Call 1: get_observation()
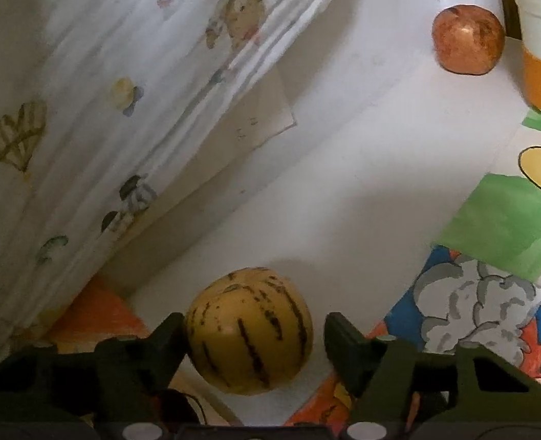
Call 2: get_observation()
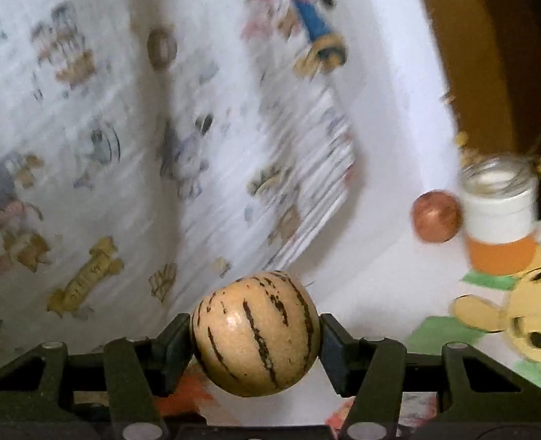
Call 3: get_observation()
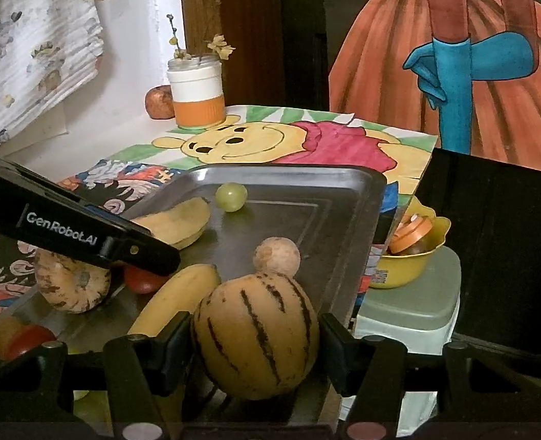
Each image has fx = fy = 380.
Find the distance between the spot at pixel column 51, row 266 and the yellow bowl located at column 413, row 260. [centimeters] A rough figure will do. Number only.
53
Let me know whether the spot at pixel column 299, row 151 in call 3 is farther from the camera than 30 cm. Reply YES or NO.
YES
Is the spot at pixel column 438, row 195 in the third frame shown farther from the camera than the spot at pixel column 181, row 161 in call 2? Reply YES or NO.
YES
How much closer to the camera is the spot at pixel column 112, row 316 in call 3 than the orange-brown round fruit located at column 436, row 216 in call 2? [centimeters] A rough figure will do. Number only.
21
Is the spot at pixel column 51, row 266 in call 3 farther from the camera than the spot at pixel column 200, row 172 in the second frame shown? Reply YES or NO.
NO
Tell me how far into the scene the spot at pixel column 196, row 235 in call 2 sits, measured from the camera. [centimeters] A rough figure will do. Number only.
32
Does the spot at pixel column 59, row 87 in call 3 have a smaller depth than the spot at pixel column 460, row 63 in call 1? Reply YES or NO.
NO
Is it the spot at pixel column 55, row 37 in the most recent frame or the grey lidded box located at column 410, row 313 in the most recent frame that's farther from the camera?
grey lidded box located at column 410, row 313 in the most recent frame
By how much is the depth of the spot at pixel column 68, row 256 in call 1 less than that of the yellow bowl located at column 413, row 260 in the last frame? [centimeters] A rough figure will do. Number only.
40
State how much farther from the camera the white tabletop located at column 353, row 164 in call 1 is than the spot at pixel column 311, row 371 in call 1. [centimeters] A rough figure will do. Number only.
9
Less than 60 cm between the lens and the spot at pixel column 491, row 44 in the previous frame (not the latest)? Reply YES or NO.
YES
